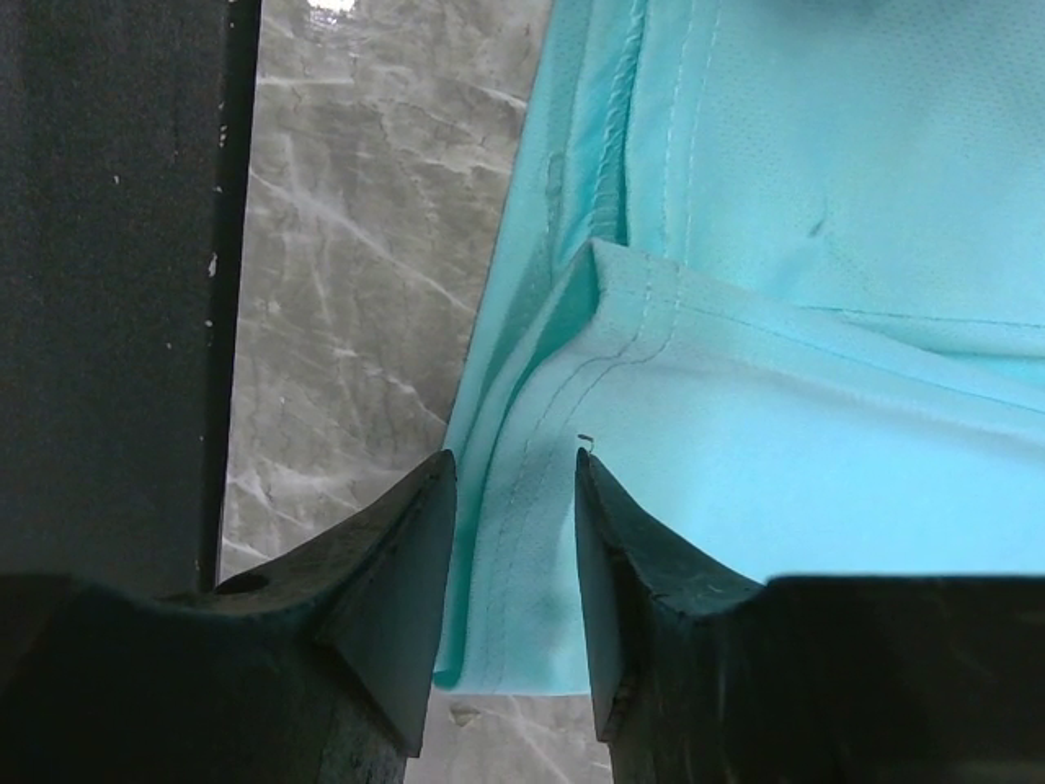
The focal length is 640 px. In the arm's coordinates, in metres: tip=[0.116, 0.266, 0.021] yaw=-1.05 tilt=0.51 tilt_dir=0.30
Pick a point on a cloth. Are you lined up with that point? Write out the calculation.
Cloth: at (768, 285)
Going straight down, the gripper lands at: (511, 461)
Gap right in the image ≈ 0.059 m
Gap up in the image ≈ 0.040 m
Image right, in the arm's axes = (cos(yaw), sin(yaw)) = (cos(-1.05), sin(-1.05)) = (0.498, -0.867)
Image up, in the arm's axes = (-sin(yaw), cos(yaw)) = (0.867, 0.498)
Move = gap right × image right + gap up × image up = 0.059 × (0.498, -0.867) + 0.040 × (0.867, 0.498) = (0.064, -0.031) m
Target = tip + move = (0.116, 0.266) + (0.064, -0.031) = (0.180, 0.235) m
Distance to move = √(0.064² + (-0.031)²) = 0.071 m
Lined up (within 0.02 m)? 0.071 ≥ 0.02, so no
